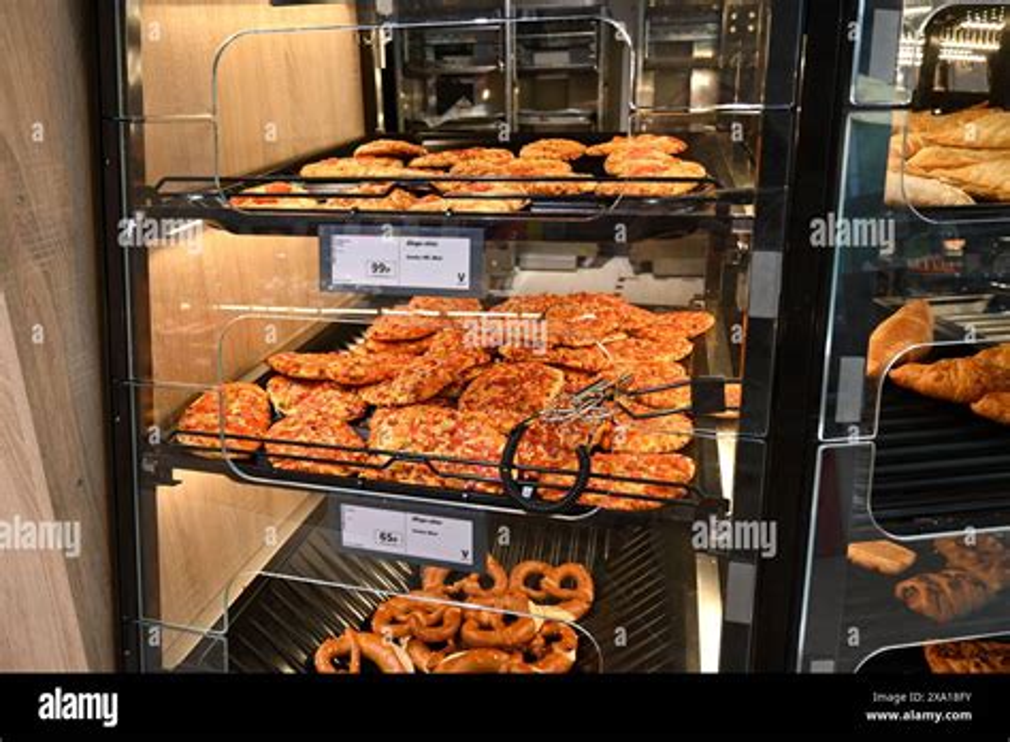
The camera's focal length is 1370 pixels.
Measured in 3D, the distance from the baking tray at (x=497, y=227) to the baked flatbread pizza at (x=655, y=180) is 15 centimeters.
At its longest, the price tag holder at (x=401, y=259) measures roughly 15 centimeters.
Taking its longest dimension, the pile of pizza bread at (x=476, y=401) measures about 57 centimeters.
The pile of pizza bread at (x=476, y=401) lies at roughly 140 centimeters from the camera.
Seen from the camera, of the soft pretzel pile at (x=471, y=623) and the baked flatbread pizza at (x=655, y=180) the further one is the soft pretzel pile.
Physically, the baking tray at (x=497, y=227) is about 56 centimeters in length.
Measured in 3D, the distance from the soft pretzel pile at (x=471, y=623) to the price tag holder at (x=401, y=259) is 41 centimeters.
